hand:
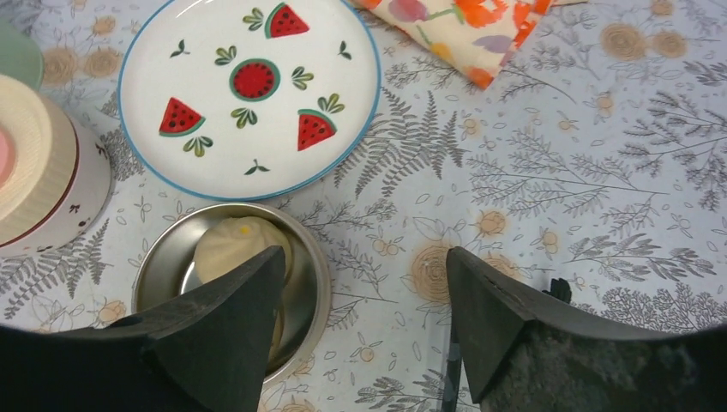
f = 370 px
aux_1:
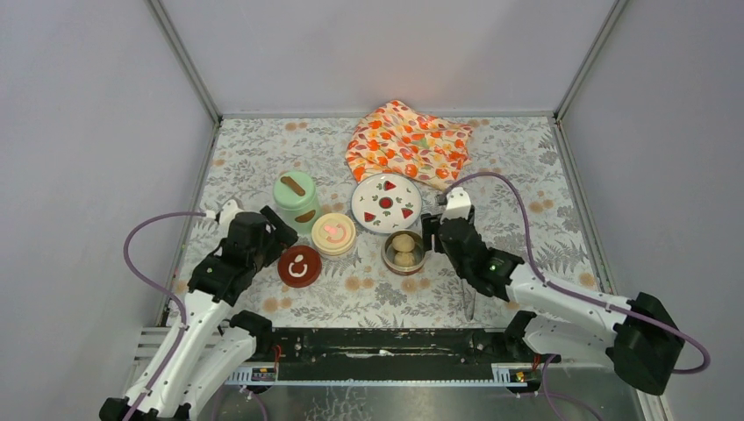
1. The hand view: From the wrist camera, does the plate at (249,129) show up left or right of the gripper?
Left
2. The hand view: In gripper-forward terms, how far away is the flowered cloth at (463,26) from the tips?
Approximately 20.5 centimeters
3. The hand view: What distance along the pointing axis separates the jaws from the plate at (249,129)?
Approximately 15.4 centimeters
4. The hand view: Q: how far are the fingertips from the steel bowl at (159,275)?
Approximately 15.1 centimeters
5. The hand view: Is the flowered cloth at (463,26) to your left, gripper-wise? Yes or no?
No
